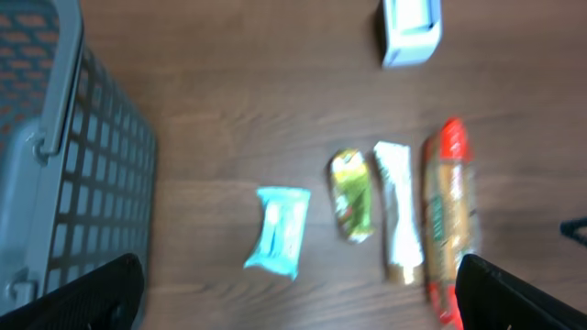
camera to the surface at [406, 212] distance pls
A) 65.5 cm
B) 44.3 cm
B
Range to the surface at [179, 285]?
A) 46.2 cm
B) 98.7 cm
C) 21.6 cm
A
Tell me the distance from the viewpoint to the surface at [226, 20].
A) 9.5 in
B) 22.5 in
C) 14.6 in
B
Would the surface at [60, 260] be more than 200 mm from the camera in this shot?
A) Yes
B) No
A
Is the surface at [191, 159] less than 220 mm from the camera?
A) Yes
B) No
B
